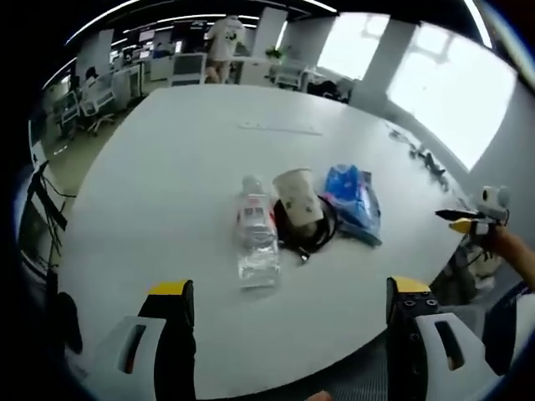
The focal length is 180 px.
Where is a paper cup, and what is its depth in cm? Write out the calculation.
Location: (298, 196)
Edge pixels: (290, 170), (306, 224)
Size in the image = √((306 − 290)² + (224 − 170)²) = 56 px
Real size ≈ 8.2 cm
Distance = focal length × real size ÷ size in the image = 180 × 8.2 ÷ 56 = 26.4 cm
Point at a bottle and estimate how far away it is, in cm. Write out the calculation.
Location: (259, 267)
Edge pixels: (238, 232), (275, 230)
Size in the image = √((275 − 238)² + (232 − 230)²) = 37 px
Real size ≈ 4.9 cm
Distance = focal length × real size ÷ size in the image = 180 × 4.9 ÷ 37 = 23.8 cm
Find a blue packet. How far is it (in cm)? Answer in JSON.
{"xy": [349, 192], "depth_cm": 34.1}
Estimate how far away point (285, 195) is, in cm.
26.6
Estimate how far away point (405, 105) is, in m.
1.792
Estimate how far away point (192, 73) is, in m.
1.485
